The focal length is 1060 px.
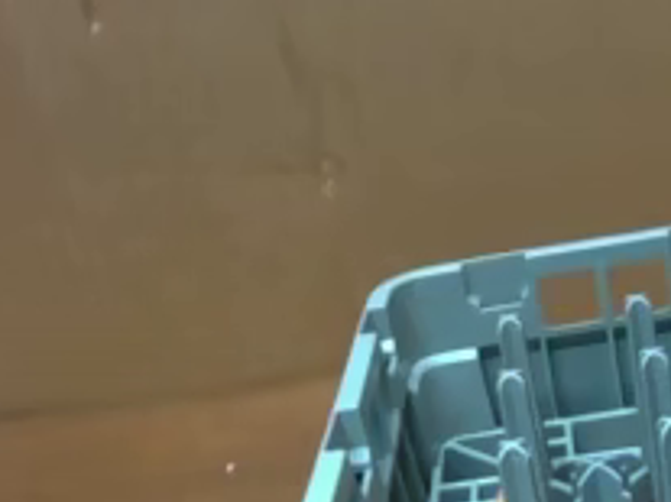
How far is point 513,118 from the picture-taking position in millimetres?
577

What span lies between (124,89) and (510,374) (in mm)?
303

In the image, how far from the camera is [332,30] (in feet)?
1.91

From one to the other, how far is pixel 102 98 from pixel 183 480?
215mm

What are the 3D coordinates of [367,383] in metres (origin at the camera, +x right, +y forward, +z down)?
(0.013, 0.391, 0.049)

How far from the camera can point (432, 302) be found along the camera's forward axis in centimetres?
47.6

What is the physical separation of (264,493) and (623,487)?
0.20m

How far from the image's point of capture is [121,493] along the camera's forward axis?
0.57m

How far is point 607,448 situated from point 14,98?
381 millimetres

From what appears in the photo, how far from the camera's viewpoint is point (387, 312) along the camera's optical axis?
1.494 ft

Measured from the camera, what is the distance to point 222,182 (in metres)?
0.62

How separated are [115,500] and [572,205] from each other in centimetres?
29.3

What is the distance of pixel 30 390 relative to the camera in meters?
0.70

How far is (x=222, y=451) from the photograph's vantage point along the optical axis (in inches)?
23.20

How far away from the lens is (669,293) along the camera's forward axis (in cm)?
45.8

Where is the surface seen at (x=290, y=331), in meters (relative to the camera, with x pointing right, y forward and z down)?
(-0.025, 0.648, 0.050)

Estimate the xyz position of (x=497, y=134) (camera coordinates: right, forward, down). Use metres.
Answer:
(0.090, 0.582, -0.064)
